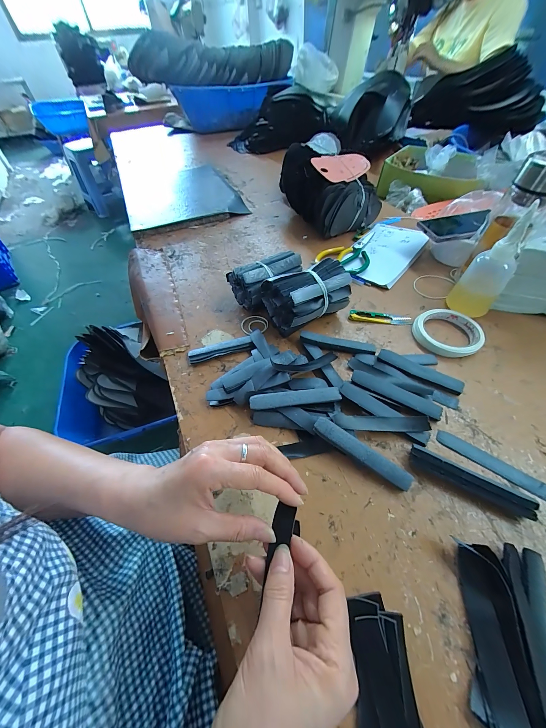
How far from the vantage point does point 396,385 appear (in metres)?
0.352

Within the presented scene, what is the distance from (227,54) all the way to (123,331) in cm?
134.2

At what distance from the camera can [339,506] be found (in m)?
0.281

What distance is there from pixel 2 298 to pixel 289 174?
1.870 meters

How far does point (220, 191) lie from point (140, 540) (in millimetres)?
822

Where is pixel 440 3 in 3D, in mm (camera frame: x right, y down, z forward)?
(656, -1411, 1025)

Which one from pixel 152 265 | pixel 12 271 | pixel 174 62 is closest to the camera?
pixel 152 265

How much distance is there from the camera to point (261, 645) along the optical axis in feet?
0.527

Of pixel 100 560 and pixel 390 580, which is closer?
pixel 390 580

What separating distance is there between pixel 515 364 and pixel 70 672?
56.7 centimetres

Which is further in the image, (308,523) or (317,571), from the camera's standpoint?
(308,523)

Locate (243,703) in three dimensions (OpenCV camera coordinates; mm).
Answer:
(-17, 189, 146)

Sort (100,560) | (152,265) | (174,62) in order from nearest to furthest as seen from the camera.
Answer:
(100,560) < (152,265) < (174,62)

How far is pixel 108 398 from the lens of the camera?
3.103ft

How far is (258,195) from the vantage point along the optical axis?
2.702 ft

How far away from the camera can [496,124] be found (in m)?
0.882

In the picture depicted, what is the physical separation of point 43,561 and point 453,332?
21.57 inches

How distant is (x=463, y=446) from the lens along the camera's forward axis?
12.39 inches

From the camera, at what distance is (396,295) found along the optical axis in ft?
1.614

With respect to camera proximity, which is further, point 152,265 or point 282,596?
point 152,265

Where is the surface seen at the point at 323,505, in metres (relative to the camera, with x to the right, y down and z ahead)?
(0.055, 0.153, 0.284)

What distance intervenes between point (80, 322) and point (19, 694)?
68.82 inches

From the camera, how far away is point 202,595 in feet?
1.005
